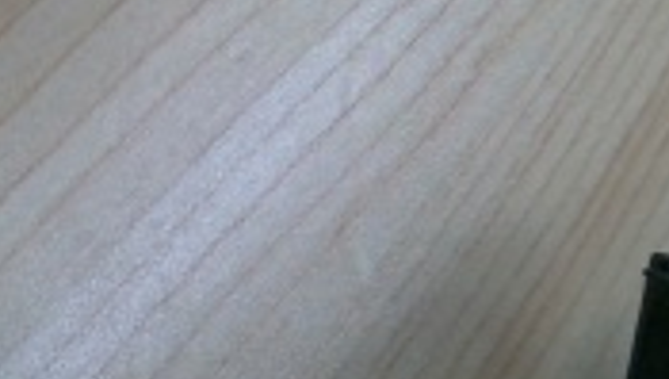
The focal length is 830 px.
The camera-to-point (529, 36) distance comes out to 131 millimetres.
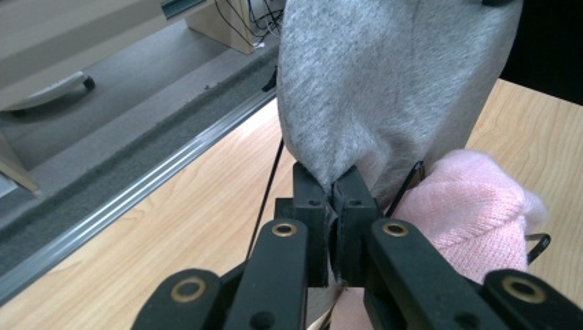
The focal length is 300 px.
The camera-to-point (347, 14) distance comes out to 85 millimetres.
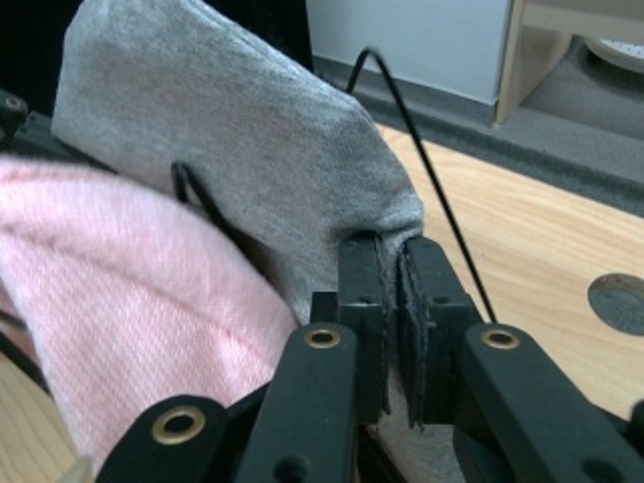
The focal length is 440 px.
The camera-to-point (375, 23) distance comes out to 1470 millimetres.
